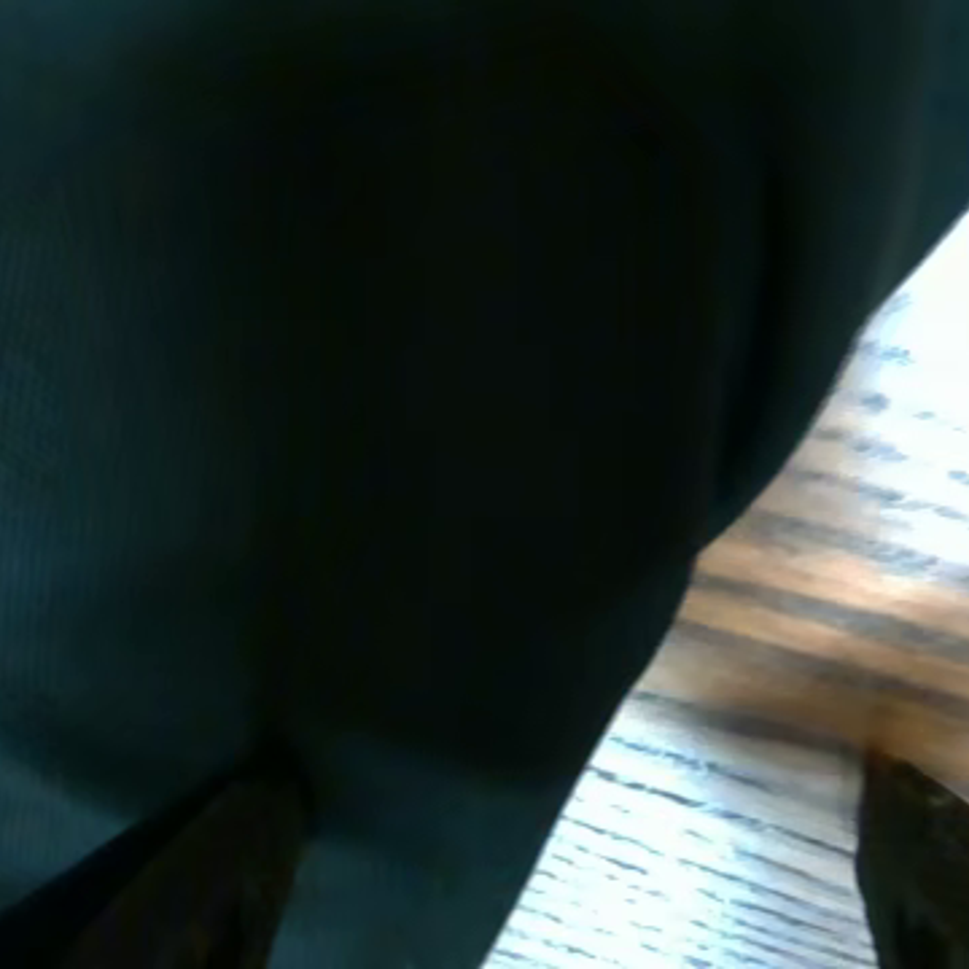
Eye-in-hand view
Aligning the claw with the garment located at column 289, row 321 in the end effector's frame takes 2.9 cm to the left and 4.8 cm up.
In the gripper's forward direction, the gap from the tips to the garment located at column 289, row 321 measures 1.7 cm.
